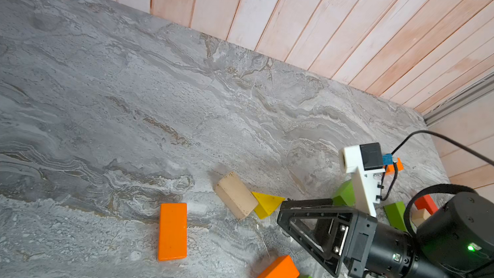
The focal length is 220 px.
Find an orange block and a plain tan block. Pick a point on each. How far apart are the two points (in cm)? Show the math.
Orange block: at (278, 276), depth ≈ 28.8 cm
Plain tan block: at (231, 189), depth ≈ 30.4 cm
Offset across the image ≈ 12.1 cm
Depth offset = 30.4 − 28.8 = 1.6 cm
Total distance = √(offset across the image² + depth offset²) = √(12.1² + 1.6²) = 12.2 cm
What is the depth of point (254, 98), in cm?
42.5
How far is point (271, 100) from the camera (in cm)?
44.3
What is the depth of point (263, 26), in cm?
43.8
